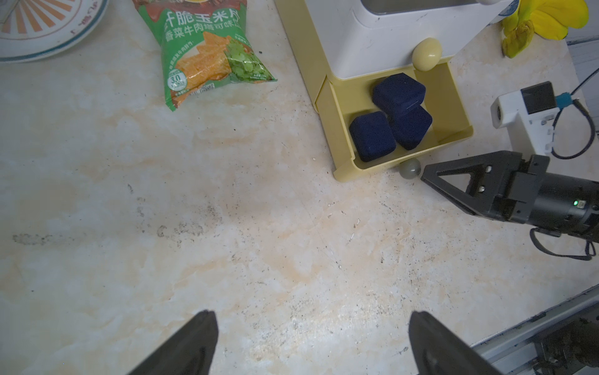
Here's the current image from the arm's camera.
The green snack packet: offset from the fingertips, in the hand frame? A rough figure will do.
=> 12 centimeters left, 14 centimeters up and 22 centimeters forward to reach the green snack packet.
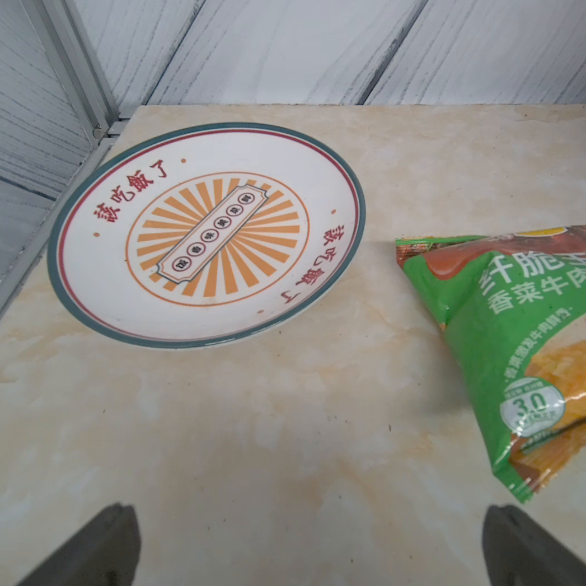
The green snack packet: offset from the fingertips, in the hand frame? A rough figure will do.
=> 11 centimeters right, 2 centimeters up and 7 centimeters forward to reach the green snack packet.
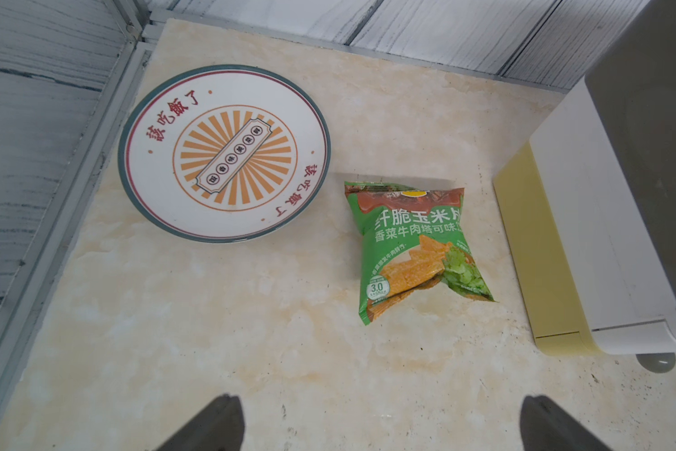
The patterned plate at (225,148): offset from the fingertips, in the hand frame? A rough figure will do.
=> 16 centimeters left, 2 centimeters up and 26 centimeters forward to reach the patterned plate.
